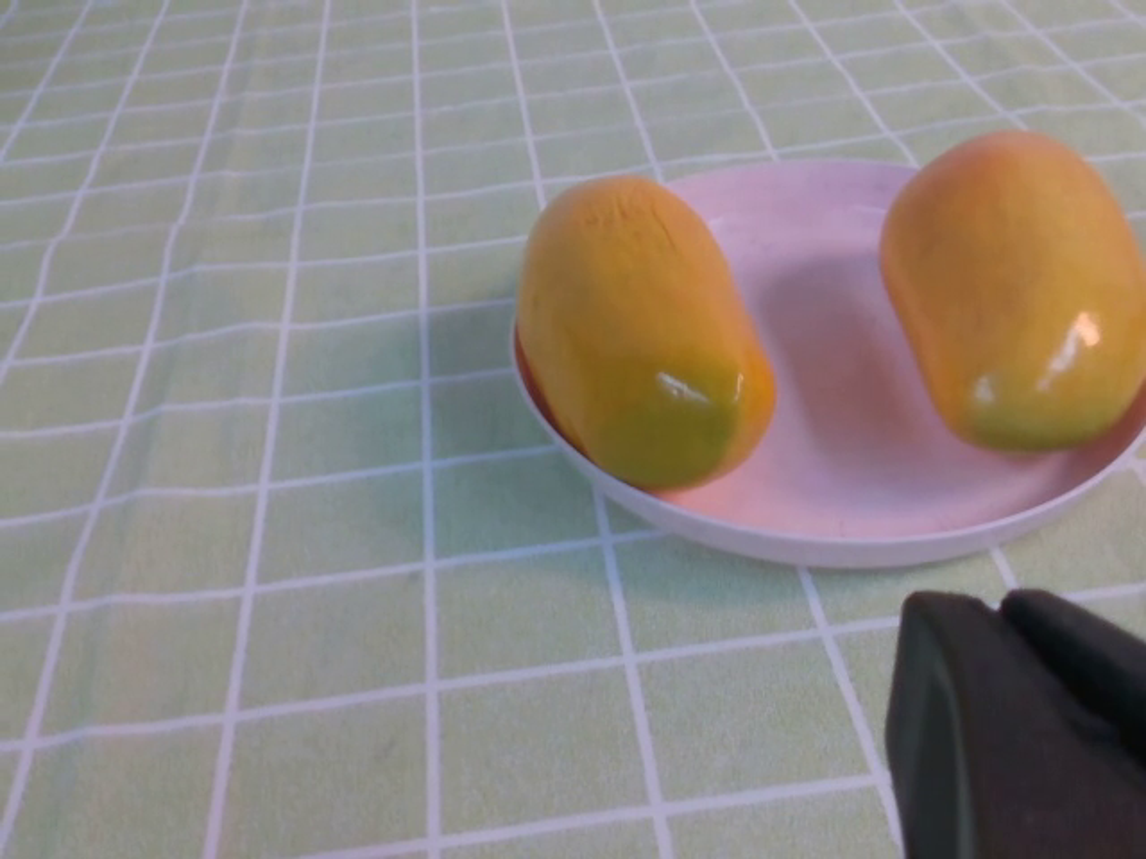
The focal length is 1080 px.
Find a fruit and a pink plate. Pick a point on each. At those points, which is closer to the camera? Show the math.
Fruit: pixel (647, 362), depth ≈ 26.9 cm
Pink plate: pixel (856, 478), depth ≈ 30.0 cm
Comparison: 26.9 < 30.0
Closer: fruit
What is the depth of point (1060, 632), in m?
0.099
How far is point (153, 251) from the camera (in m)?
0.433
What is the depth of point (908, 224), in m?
0.337
